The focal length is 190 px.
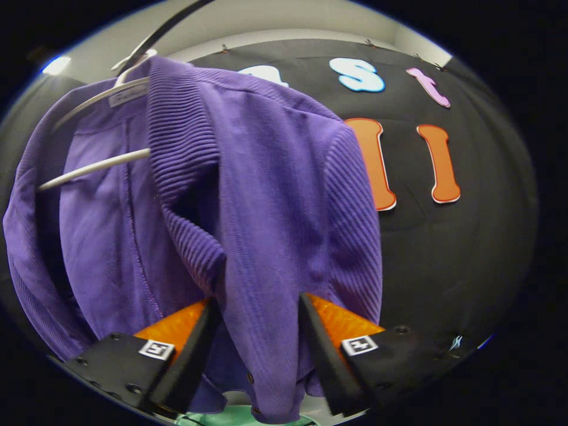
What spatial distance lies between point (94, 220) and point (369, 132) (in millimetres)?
646

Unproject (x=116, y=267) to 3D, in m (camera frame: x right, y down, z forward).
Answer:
(-0.127, 0.048, 0.097)

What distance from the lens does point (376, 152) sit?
19.44 inches

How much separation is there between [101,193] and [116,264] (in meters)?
0.066

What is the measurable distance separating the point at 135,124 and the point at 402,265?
0.686 m

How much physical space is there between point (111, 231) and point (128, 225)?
0.017 meters

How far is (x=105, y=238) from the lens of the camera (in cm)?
9.3

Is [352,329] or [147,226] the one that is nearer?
[352,329]

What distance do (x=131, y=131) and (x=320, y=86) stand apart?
0.653m

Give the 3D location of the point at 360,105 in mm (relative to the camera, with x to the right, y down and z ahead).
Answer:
(272, -400, 499)

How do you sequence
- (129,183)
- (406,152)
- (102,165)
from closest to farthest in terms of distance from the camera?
(102,165) → (129,183) → (406,152)

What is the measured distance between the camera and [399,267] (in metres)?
0.494

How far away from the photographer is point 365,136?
0.497 meters

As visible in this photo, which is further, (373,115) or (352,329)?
(373,115)

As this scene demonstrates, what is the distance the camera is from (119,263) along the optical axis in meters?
0.099

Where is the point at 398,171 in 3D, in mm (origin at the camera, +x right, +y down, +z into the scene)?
(352, -140, 487)

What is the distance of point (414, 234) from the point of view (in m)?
0.483

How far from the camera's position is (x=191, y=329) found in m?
0.072

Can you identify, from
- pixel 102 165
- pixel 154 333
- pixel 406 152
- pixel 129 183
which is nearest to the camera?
pixel 154 333

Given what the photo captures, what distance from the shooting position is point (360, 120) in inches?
19.59

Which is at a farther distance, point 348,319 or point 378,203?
point 378,203

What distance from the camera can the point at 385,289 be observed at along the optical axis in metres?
0.505

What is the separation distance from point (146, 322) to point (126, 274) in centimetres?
5.1
